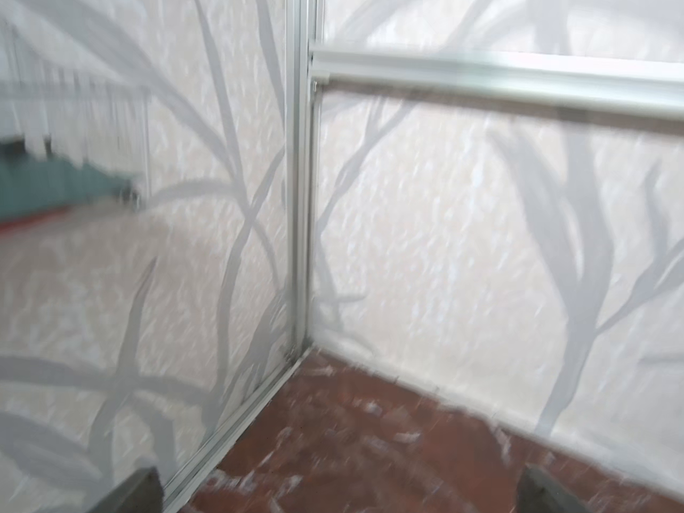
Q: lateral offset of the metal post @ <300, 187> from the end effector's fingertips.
Just about 48 mm left.
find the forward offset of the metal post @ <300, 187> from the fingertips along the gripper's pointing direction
Still 441 mm.
